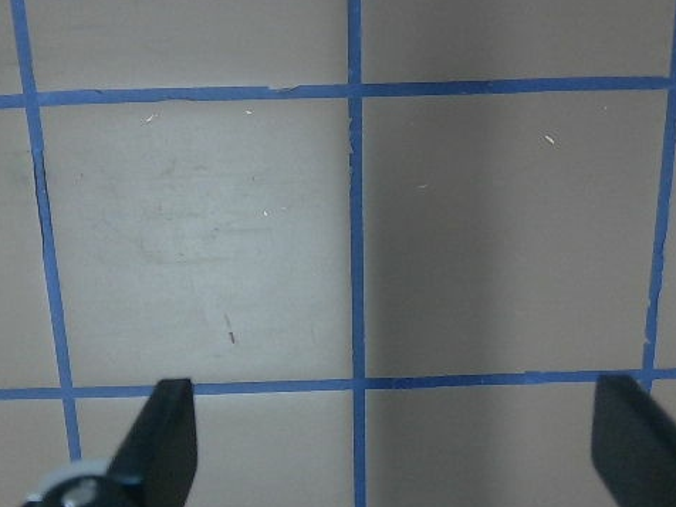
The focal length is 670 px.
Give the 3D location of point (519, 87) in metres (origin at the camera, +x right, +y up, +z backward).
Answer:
(0.136, 0.125, -0.492)

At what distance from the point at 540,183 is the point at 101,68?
0.342 m

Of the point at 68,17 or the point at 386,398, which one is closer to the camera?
the point at 68,17

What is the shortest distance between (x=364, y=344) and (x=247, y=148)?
0.184m

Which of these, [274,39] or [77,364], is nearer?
[274,39]

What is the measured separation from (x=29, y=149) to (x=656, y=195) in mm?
485

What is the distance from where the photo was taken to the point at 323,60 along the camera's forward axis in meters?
0.486

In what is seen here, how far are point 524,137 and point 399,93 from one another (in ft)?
0.333

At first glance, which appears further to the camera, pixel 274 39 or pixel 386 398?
pixel 386 398

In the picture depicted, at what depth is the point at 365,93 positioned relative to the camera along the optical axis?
0.493 m

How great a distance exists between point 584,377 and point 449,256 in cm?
15.7

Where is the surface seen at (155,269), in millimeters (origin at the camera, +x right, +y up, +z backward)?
(-145, -12, -529)

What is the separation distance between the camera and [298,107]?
496mm

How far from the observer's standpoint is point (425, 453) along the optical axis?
57.5 cm

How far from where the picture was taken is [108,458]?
0.574 meters

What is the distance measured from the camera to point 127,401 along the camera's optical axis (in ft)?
1.836

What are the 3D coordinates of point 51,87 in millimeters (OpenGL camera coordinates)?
(-212, 123, -490)

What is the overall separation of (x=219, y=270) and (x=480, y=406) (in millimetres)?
246

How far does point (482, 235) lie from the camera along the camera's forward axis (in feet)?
1.717

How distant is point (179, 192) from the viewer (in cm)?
51.3

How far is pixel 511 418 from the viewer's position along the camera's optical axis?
22.32 inches
